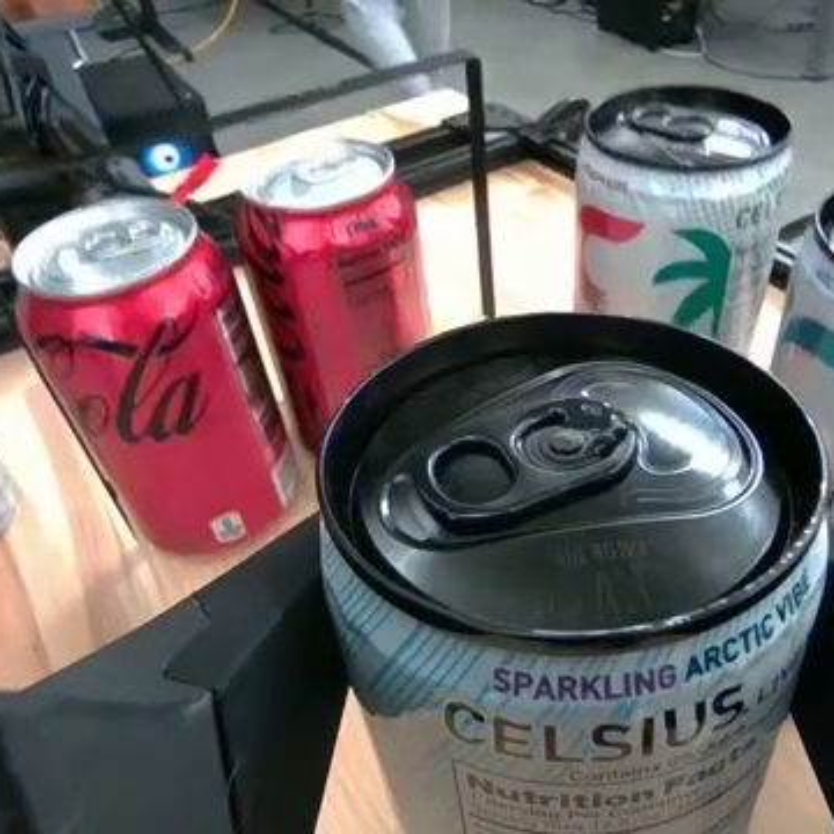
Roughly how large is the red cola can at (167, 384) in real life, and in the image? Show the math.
Real size ≈ 12.6 cm
Edges: (80, 208), (244, 538)
Size in pixels = √((244 − 80)² + (538 − 208)²) = 369 px
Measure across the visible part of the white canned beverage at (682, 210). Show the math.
Real size ≈ 5.3 cm
Edges: (578, 189), (776, 229)
Size in pixels = √((776 − 578)² + (229 − 189)²) = 202 px
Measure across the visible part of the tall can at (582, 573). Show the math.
Real size ≈ 5.1 cm
Edges: (323, 573), (823, 573)
Size in pixels = 823 − 323 = 500 px
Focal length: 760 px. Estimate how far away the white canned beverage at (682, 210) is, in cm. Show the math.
Distance from the camera = focal length × real size ÷ size in pixels = 760 × 5.3 ÷ 202 = 19.9 cm
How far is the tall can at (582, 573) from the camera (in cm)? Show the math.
Distance from the camera = focal length × real size ÷ size in pixels = 760 × 5.1 ÷ 500 = 7.8 cm
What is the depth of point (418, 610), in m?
0.07
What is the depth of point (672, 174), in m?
0.18
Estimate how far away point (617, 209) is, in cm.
19.3
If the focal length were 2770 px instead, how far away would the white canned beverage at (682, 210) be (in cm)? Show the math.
Distance from the camera = focal length × real size ÷ size in pixels = 2770 × 5.3 ÷ 202 = 72.7 cm
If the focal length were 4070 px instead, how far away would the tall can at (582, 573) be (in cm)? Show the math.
Distance from the camera = focal length × real size ÷ size in pixels = 4070 × 5.1 ÷ 500 = 41.5 cm
